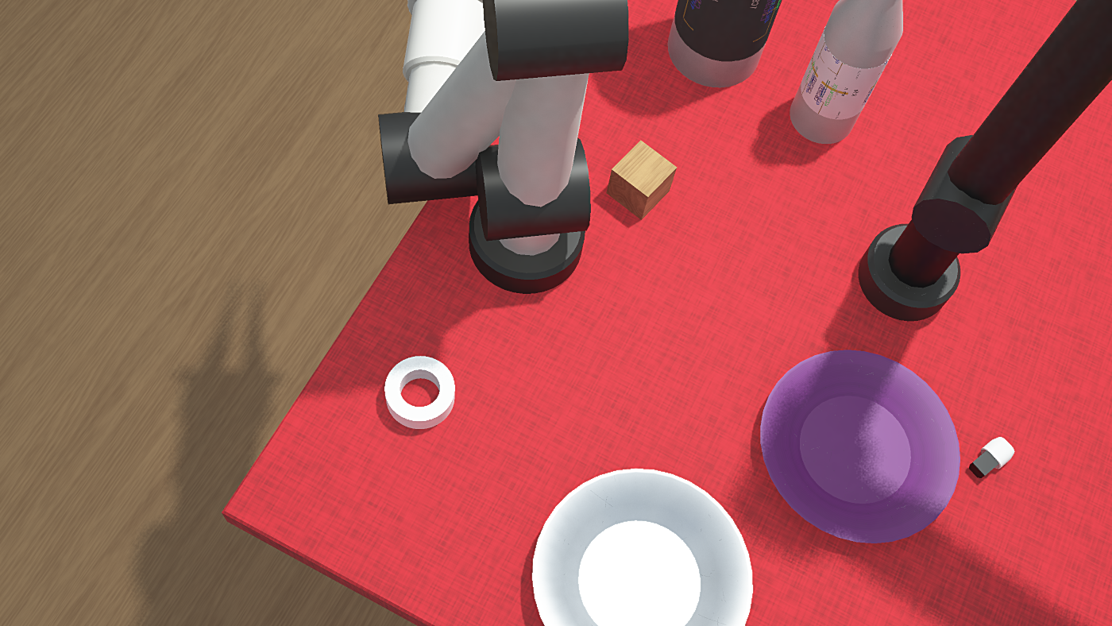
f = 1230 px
Judging from the image, how far is the plug @ (992, 457) from point (586, 195) in m? Tell me briefly.
=> The plug @ (992, 457) and point (586, 195) are 0.391 meters apart.
What's the distance from my viewpoint to the plate @ (860, 446) in m? Answer in a sentence.
=> The photo places the plate @ (860, 446) at a depth of 1.000 meters.
How far off is point (686, 358) from whoever took this picture in m? Tell me briefly.
=> The photo places point (686, 358) at a depth of 1.025 meters.
At what distance from the camera does point (1045, 74) appear in m? Tell me briefly.
=> The photo places point (1045, 74) at a depth of 0.778 meters.
Check: the plug @ (992, 457) nearer than 2 meters to camera?
=> yes
